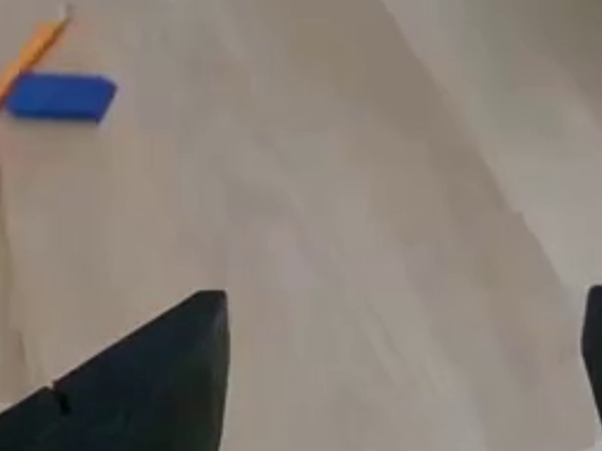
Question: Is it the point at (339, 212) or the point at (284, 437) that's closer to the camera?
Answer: the point at (284, 437)

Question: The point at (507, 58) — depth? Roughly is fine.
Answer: 32 centimetres

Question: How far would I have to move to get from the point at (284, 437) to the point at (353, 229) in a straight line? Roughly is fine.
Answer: 8 centimetres

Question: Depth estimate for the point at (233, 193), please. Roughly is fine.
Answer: 31 centimetres

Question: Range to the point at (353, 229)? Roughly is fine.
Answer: 29 centimetres

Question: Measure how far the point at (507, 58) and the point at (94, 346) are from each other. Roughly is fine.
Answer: 20 centimetres

